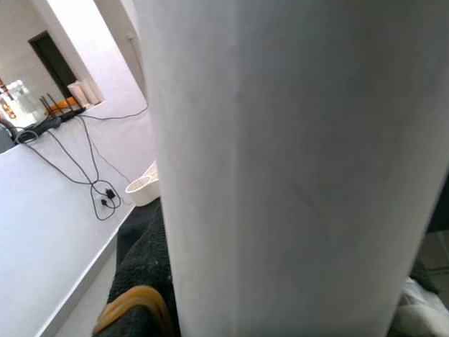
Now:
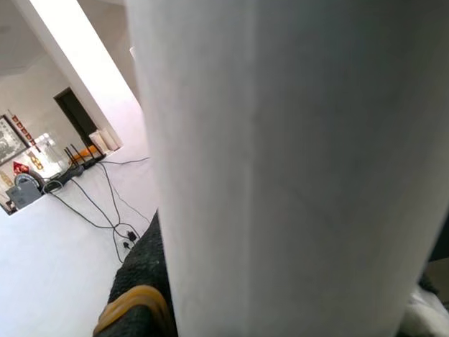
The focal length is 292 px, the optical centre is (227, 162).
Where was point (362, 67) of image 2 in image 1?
out of view
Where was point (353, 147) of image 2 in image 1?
out of view
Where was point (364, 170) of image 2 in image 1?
out of view
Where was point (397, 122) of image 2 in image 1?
out of view
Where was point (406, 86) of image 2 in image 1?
out of view
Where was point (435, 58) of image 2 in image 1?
out of view
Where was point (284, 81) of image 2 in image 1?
out of view
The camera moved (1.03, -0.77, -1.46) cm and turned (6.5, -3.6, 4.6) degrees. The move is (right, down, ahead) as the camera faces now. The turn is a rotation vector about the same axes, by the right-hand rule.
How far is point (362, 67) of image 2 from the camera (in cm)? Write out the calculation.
Match in image 1: out of view, so can't triangulate
Estimated depth ≈ 3.9 cm
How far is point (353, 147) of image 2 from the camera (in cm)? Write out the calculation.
Match in image 1: out of view, so can't triangulate
Estimated depth ≈ 4.3 cm
